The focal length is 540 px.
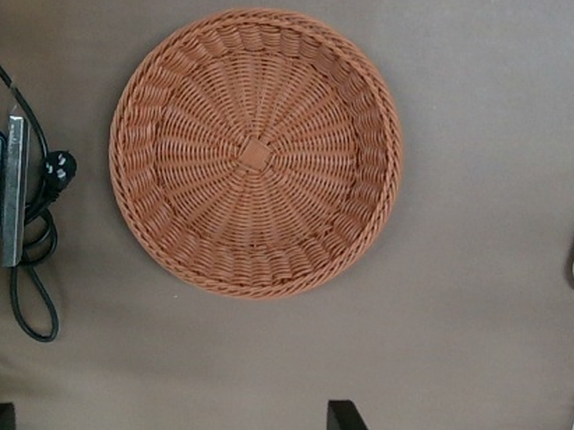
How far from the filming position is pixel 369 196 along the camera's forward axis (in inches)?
22.32

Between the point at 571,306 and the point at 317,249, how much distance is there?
0.31 metres

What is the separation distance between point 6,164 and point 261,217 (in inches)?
10.50

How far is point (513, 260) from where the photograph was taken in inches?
24.87

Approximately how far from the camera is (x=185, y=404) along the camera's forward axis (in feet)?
2.16

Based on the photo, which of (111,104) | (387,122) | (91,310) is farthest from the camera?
(91,310)

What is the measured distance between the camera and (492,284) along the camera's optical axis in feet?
2.09

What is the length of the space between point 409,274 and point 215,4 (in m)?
0.36

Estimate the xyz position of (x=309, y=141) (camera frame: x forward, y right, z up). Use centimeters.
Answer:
(57.2, 2.3, 7.8)

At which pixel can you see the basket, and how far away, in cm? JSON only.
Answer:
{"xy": [256, 151], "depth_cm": 57.2}

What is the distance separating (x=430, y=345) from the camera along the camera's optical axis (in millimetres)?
652

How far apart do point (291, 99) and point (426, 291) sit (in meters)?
0.27

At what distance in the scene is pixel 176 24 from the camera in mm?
554

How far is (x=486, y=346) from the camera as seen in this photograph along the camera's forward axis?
655mm

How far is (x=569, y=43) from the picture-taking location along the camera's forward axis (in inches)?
22.74

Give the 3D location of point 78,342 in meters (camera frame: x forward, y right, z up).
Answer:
(0.635, -0.249, -0.152)

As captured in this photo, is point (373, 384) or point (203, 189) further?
point (373, 384)

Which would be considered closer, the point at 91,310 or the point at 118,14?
the point at 118,14
